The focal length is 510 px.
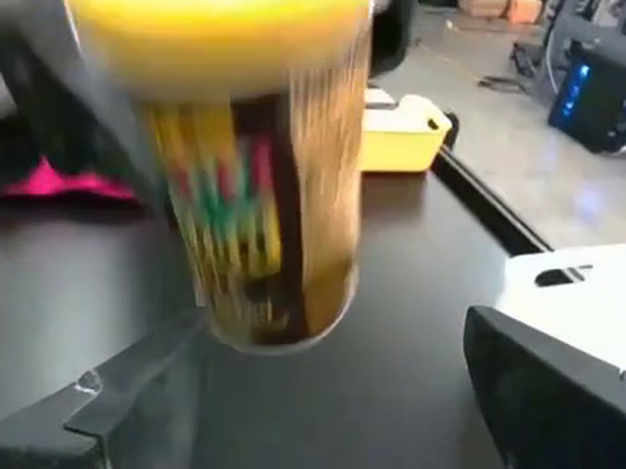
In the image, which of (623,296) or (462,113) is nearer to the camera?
(623,296)

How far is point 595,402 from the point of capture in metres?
0.07

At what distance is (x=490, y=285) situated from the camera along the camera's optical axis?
453 mm

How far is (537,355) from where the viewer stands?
81 millimetres

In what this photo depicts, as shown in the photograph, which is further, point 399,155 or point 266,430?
point 399,155

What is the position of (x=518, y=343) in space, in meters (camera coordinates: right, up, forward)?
(0.035, -0.018, 0.086)

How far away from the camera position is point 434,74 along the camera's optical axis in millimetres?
3931

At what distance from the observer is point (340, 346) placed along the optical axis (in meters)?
0.37

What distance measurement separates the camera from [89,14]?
0.07 meters

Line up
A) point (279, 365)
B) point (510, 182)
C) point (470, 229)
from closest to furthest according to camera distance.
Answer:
point (279, 365) → point (470, 229) → point (510, 182)

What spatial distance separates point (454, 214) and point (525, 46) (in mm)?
3997

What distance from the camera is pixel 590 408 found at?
68mm

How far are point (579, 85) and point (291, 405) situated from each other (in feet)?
11.15

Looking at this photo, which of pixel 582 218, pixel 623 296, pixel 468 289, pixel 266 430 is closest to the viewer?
pixel 266 430

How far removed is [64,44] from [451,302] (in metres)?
0.36

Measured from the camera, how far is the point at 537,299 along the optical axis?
312mm

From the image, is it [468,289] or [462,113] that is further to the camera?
[462,113]

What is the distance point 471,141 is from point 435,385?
2.79m

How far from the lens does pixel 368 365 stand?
1.168 feet

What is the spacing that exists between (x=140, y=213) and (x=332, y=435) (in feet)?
0.91

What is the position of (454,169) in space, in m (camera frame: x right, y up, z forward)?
(0.164, 0.075, 0.597)

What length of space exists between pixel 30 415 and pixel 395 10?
0.19 m

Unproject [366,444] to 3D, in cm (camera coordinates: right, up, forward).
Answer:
(3.2, -12.7, 30.4)
